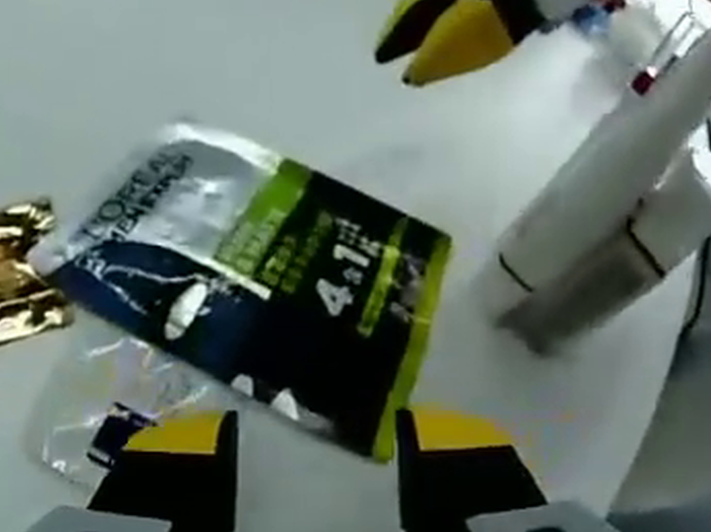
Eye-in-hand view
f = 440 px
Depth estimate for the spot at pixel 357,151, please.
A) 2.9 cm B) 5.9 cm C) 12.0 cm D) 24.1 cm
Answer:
D
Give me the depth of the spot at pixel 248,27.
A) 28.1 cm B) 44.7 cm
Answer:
A
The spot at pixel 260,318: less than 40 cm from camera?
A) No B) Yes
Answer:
B
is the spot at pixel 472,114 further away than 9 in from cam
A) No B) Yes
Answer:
B
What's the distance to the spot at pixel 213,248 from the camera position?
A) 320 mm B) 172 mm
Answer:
B
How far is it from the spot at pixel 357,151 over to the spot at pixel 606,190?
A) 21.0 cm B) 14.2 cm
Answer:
B
